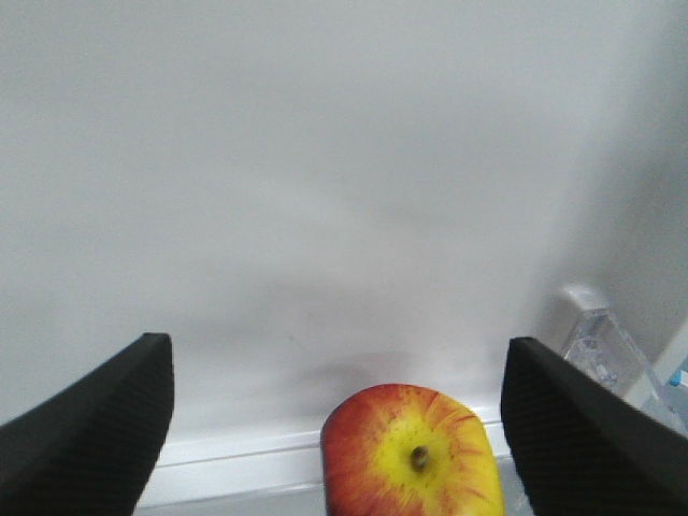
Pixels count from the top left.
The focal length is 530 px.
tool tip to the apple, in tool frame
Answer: Right by 2.3 cm / down by 6.7 cm / forward by 4.9 cm.
